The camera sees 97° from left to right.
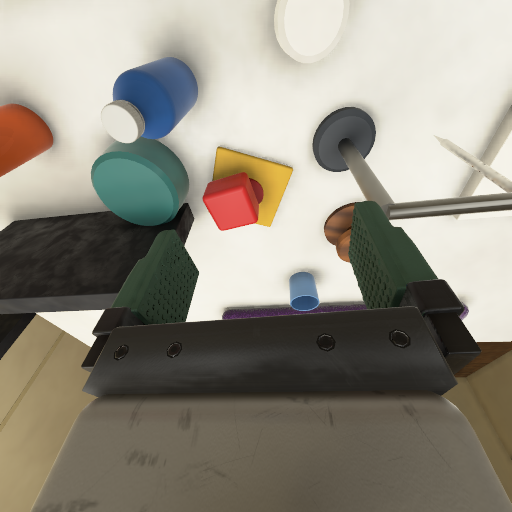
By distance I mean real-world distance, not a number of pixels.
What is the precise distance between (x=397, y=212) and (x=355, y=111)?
7.34 inches

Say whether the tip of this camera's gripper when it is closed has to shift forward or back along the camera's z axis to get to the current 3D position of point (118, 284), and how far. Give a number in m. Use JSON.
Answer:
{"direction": "forward", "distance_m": 0.181}

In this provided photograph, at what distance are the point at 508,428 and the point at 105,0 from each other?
4.61 meters

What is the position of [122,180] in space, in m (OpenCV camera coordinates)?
(-0.202, -0.114, 0.341)

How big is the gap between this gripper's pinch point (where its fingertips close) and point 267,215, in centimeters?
32.1

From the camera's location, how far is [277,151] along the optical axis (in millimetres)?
365

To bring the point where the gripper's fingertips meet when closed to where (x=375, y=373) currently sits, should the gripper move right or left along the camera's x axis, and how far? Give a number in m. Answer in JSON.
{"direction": "right", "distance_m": 0.022}

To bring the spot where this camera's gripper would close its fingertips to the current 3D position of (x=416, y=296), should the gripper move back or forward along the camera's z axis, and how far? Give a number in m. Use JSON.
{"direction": "back", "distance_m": 0.062}

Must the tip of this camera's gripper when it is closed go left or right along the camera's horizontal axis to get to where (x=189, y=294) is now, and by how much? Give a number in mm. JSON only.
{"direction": "left", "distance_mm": 45}

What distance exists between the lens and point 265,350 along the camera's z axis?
6.1 cm

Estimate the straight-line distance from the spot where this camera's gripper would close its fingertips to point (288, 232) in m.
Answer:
0.36

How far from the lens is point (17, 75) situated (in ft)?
1.00

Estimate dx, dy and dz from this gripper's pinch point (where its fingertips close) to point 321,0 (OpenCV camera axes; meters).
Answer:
(0.052, -0.213, 0.064)

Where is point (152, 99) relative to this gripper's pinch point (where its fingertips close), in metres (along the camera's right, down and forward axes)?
(-0.101, -0.137, 0.077)

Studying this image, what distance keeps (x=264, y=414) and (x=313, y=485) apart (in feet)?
0.05

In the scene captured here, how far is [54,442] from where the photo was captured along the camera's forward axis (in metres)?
1.71

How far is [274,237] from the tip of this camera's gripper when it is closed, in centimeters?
37.0

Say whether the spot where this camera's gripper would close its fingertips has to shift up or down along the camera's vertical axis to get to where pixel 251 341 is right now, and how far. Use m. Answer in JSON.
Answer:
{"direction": "down", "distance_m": 0.032}

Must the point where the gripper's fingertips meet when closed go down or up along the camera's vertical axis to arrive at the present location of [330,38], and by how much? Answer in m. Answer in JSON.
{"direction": "up", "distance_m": 0.196}

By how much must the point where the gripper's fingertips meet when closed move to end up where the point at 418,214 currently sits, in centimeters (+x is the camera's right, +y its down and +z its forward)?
(14.6, -3.1, 7.8)
